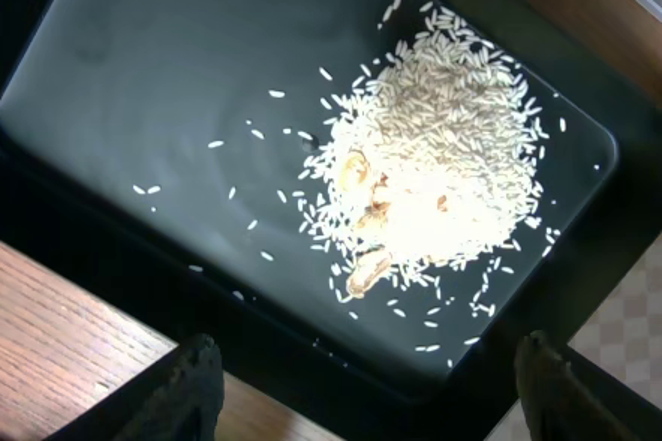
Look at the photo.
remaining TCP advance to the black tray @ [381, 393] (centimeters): 10.4
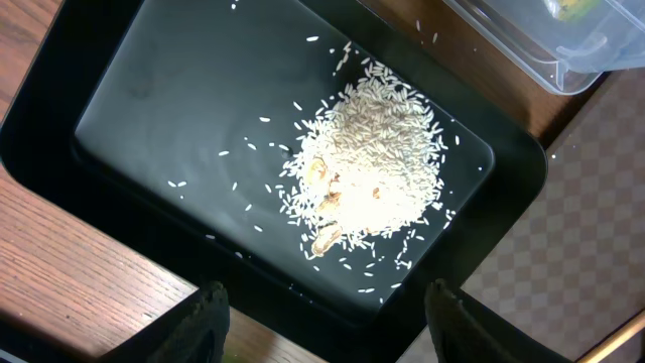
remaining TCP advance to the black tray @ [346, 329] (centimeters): 10.2
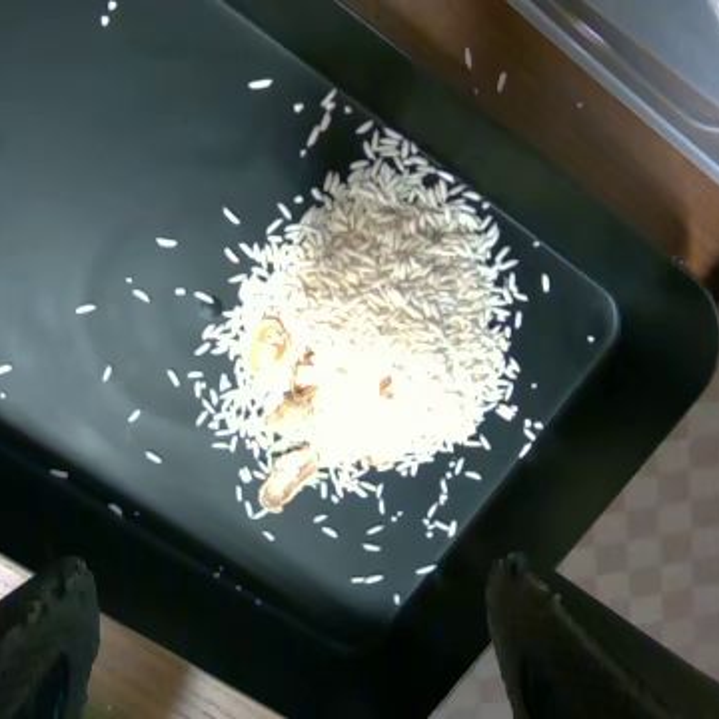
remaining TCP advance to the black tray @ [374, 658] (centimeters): 10.1
